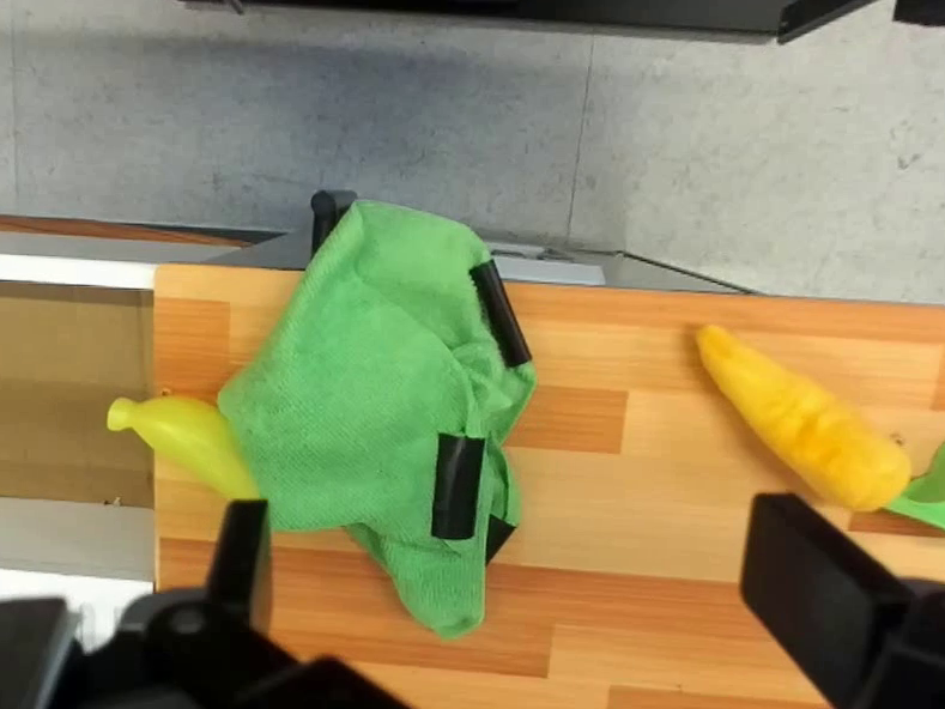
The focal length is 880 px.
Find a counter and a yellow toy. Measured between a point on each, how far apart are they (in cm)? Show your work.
Counter: at (653, 611), depth ≈ 42.6 cm
Yellow toy: at (187, 434), depth ≈ 41.0 cm
Gap in the image plane ≈ 23.9 cm
Depth gap = 42.6 - 41.0 = 1.6 cm
Total distance = √(gap in the image plane² + depth gap²) = √(23.9² + 1.6²) = 24.0 cm
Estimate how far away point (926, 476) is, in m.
0.389
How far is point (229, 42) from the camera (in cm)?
92.1
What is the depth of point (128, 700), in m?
0.099
